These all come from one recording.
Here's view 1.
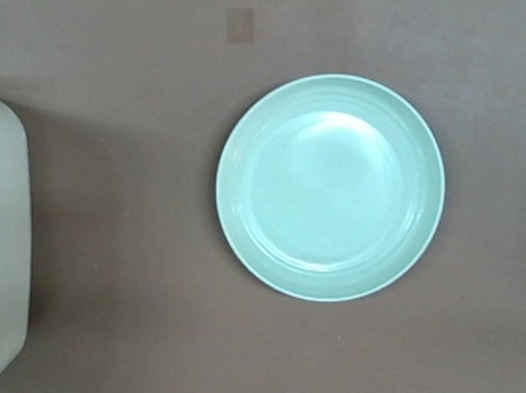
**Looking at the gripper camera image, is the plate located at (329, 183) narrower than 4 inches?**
No

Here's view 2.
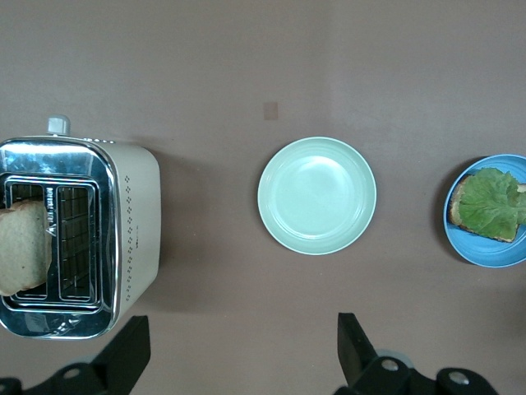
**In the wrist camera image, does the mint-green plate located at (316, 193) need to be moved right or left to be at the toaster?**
Left

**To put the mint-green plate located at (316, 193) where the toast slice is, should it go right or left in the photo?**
Left

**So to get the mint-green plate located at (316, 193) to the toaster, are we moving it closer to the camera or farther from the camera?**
Closer

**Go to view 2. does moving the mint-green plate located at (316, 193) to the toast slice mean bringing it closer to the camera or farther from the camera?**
Closer

